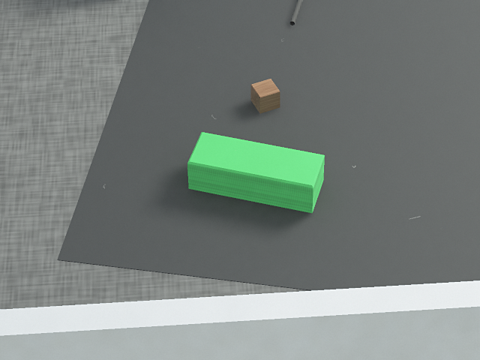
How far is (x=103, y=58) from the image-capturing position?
1259 millimetres

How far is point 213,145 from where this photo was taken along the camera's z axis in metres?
1.12

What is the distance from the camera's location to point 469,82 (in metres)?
1.23

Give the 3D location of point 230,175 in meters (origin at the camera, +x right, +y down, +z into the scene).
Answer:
(-0.008, -0.004, 1.100)

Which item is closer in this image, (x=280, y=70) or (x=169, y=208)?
(x=169, y=208)

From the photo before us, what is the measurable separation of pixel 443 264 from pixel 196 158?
229 millimetres

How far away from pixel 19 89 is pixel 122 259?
0.25 metres

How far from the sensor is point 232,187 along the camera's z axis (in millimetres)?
1110

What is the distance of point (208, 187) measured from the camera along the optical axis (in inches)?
44.03

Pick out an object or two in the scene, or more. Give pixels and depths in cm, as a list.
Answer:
- cube (265, 96): 118.4 cm

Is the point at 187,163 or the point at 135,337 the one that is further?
the point at 187,163

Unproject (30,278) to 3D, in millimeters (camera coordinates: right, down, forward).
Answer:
(-174, 82, 1059)

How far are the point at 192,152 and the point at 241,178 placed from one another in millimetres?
51

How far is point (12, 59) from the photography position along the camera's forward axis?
1.26 m

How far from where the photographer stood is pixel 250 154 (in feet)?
3.64

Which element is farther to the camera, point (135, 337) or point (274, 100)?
point (274, 100)

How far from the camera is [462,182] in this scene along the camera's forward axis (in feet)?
3.71

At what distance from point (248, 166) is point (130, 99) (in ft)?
0.56
